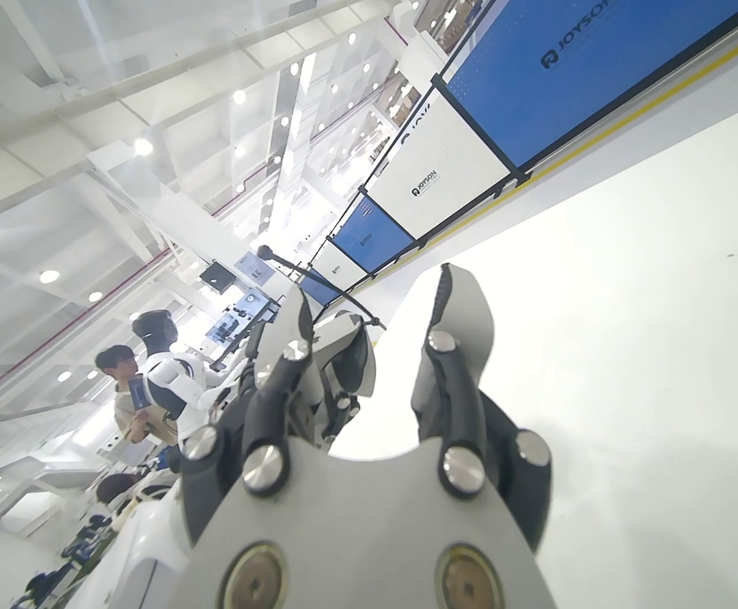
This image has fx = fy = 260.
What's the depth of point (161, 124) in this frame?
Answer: 2.82m.
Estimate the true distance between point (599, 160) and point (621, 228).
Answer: 1.53m.
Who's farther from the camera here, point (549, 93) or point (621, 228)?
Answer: Point (549, 93).
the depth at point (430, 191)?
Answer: 2.37m.
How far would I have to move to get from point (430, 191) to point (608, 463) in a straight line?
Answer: 2.41m.
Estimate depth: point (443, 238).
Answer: 2.68m.
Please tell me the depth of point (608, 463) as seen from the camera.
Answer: 0.18m.
